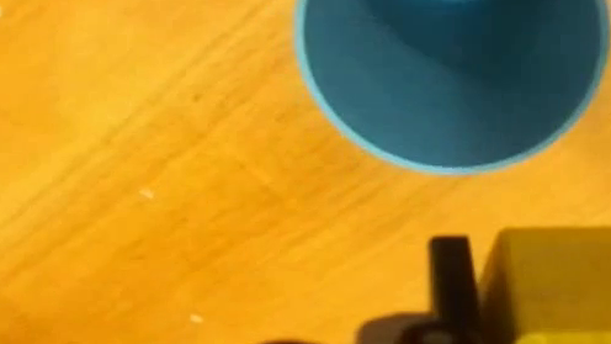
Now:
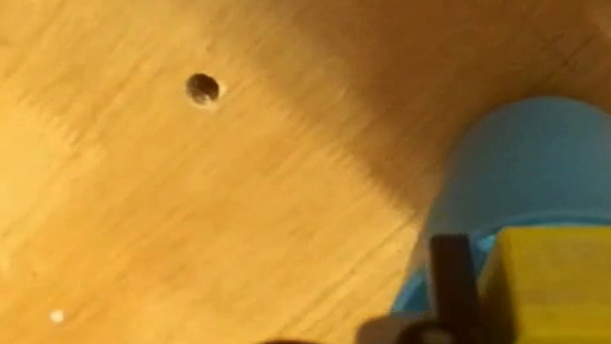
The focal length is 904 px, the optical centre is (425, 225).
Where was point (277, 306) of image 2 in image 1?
[207, 20]
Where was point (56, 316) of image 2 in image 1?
out of view
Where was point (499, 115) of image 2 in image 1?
out of view
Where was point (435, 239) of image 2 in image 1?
on the gripper
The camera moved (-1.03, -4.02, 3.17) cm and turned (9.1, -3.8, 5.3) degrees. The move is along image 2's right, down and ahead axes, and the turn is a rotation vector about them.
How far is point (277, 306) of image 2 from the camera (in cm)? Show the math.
In image 1: (207, 20)
Lens distortion: small
Corrected for the turn = (207, 20) rotated by (-9.1, 3.8, -5.3) degrees = (263, 186)
Shift in y = 186 - 306 = -120 px
Pixels from centre = 186 - 225 = -39 px
Depth = (focal length × move down - pixels from centre × move ahead) / shift = (904 × (-4.02) - (-39) × 3.17) / (-120) = (-3634.08 - (-123.63)) / (-120) = -3510.45 / (-120) = 29.3 cm
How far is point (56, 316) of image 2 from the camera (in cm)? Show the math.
In image 1: out of view, so can't triangulate
Depth by eye ≈ 29.9 cm
